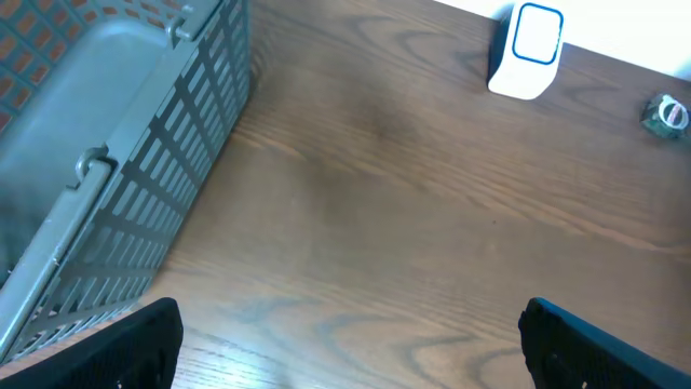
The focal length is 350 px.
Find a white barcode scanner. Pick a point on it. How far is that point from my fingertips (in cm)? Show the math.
Where the fingertips would meet: pixel (344, 318), depth ~ 9.5 cm
White barcode scanner: pixel (529, 42), depth ~ 52.8 cm
Ahead = object depth - fingertip depth = 52.8 - 9.5 = 43.3 cm
Right of the fingertips ~ 27.7 cm
Down from the fingertips ~ -26.4 cm
Straight-line distance = sqrt(ahead**2 + right**2 + down**2) = sqrt(43.3**2 + 27.7**2 + (-26.4)**2) = 57.8 cm
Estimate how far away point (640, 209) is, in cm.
56.5
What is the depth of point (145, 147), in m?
0.258
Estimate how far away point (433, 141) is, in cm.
54.5
